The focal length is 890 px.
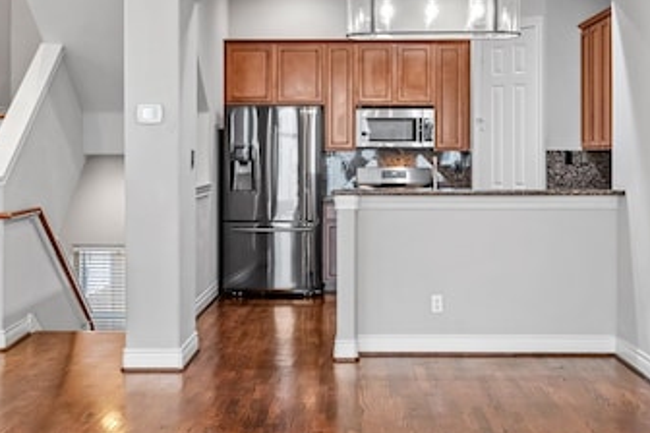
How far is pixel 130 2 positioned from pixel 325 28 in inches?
135

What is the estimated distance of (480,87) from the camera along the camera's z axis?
26.5 ft

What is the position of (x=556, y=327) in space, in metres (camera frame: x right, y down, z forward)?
(1.42, 0.68, 5.53)

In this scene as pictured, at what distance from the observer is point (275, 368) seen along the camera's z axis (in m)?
5.23

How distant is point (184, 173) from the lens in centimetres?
533

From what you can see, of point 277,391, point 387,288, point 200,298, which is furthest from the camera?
point 200,298

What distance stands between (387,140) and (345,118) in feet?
1.47

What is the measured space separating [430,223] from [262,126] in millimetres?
2740

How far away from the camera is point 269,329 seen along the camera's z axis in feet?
21.2

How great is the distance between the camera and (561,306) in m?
5.52

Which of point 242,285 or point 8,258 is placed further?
point 242,285

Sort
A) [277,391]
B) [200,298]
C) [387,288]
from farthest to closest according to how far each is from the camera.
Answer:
[200,298] > [387,288] > [277,391]

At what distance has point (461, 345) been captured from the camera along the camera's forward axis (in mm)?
5549

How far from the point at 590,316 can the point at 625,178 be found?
0.88m

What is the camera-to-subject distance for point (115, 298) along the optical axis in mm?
9969

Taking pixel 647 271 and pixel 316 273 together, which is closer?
pixel 647 271

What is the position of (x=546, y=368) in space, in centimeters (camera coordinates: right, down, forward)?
(127, 87, 519)

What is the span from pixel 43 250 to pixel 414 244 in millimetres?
2853

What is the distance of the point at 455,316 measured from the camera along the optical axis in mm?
5557

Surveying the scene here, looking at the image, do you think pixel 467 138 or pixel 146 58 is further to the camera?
pixel 467 138

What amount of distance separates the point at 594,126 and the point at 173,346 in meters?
3.18

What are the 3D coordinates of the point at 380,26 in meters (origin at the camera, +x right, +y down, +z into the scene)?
(0.25, -0.85, 3.94)

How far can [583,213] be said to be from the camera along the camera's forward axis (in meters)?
5.45
